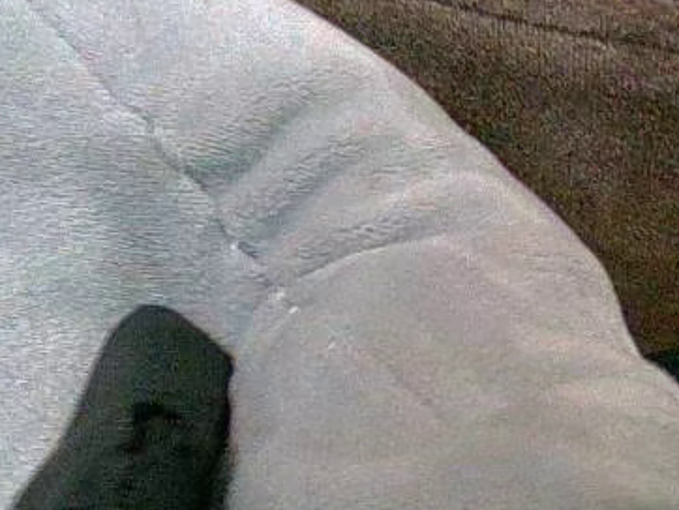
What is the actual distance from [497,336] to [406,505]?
0.060 feet

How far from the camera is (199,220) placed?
9.6 centimetres

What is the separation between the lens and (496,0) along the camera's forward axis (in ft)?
0.345

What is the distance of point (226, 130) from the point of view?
9.6cm

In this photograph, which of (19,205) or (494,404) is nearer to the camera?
(494,404)

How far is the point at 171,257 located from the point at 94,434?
32mm

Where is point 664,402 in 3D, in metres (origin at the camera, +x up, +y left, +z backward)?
(-0.012, -0.027, -0.062)

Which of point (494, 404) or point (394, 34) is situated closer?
point (494, 404)

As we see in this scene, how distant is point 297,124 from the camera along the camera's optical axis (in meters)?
0.094

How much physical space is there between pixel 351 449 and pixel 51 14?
0.078 meters

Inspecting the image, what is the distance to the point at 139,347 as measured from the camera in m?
0.083

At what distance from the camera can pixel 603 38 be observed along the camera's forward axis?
10.2cm

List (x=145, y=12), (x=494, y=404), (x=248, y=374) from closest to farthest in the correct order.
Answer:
1. (x=494, y=404)
2. (x=248, y=374)
3. (x=145, y=12)

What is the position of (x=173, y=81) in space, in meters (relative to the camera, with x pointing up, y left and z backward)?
(0.022, 0.021, -0.100)

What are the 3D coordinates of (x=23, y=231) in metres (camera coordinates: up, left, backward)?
(0.003, 0.041, -0.102)

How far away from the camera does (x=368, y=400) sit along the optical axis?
6.8 centimetres

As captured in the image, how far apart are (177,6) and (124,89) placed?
14 millimetres

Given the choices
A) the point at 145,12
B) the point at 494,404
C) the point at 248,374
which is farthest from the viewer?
the point at 145,12

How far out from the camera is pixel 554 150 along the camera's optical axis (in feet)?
0.370

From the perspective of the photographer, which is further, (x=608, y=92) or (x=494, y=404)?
(x=608, y=92)

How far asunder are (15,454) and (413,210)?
2.25 inches

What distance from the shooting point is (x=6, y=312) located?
0.099 meters
